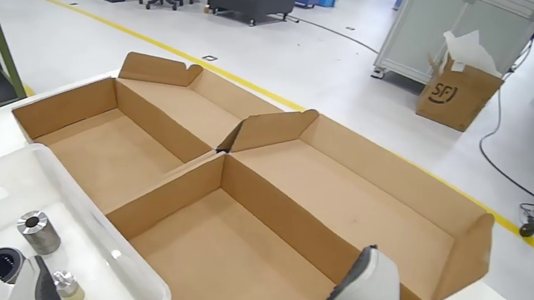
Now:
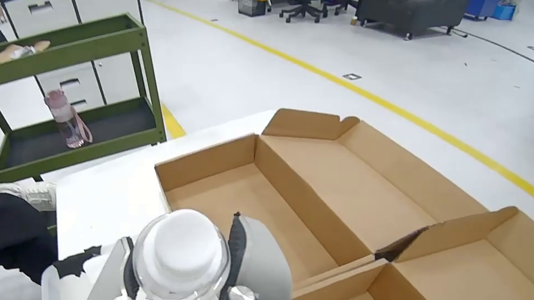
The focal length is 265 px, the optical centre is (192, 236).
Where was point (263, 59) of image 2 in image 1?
[128, 42]
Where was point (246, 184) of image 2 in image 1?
[111, 126]
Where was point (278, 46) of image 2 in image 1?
[141, 30]
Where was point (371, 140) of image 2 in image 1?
[214, 83]
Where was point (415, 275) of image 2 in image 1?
[248, 161]
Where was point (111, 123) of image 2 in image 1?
out of view
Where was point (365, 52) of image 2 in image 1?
[220, 37]
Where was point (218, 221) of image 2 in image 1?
[88, 158]
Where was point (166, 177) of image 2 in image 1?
[27, 122]
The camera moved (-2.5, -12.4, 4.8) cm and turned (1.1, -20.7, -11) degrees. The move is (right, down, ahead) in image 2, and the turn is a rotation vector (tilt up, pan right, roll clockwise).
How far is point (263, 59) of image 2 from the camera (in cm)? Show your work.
In image 1: (128, 42)
Lens distortion: too large to triangulate
Estimated depth ≈ 239.5 cm
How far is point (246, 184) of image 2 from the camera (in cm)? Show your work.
In image 1: (111, 126)
Lens distortion: small
Corrected for the turn = (111, 126) rotated by (-1.1, 20.7, 11) degrees = (230, 131)
Parallax in y = 131 − 184 = -53 px
Pixels from centre = 131 − 236 = -105 px
Depth = (focal length × move down − pixels from centre × move ahead) ÷ parallax = (265 × (-12.4) − (-105) × 4.8) ÷ (-53) = (-3286 − (-504)) ÷ (-53) = -2782 ÷ (-53) = 52.5 cm
